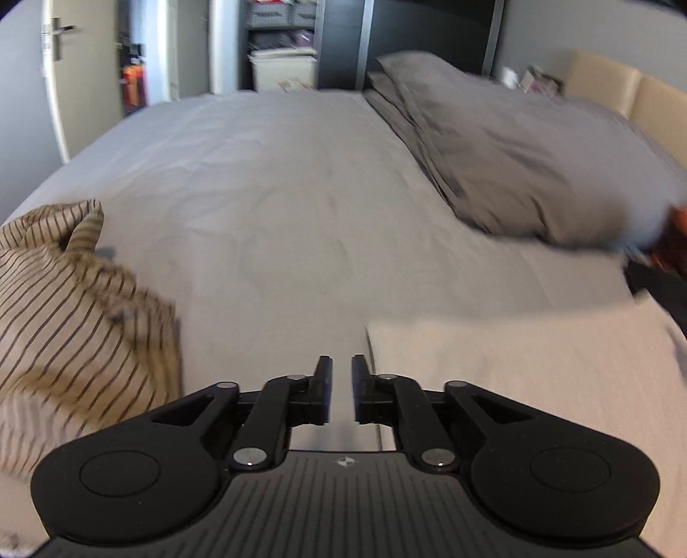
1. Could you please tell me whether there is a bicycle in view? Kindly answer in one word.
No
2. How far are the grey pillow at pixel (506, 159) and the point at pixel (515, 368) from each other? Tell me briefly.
Around 39.7 centimeters, point to point.
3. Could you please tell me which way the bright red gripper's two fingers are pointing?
The gripper is black rather than red, and its two fingers point up in the photo, towards the bed.
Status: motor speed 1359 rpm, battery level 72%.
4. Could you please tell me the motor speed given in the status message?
1359 rpm
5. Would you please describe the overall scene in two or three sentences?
A black gripper is held over a bed covered with a pale grey sheet in a bedroom. A striped cloth lies on the left, a plain cream cloth lies on the right, and grey bedding is piled near the padded headboard. An open door and some shelves can be seen in the background.
